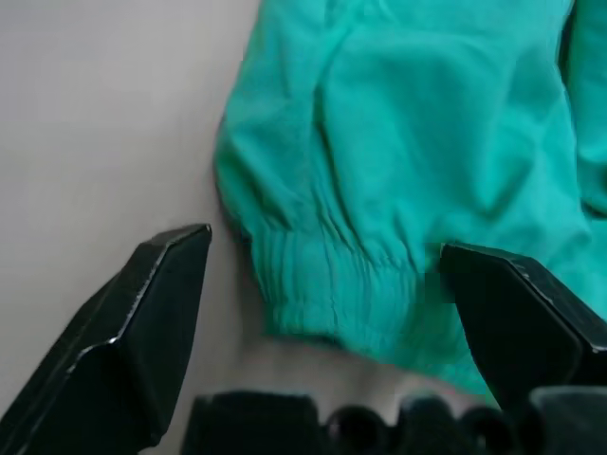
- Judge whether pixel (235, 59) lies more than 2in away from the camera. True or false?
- True
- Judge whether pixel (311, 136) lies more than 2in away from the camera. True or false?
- True
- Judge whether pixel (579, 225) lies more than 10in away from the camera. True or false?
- False
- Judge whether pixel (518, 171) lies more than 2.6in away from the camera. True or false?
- True
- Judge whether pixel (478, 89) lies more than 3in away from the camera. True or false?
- True
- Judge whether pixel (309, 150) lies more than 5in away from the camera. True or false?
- False
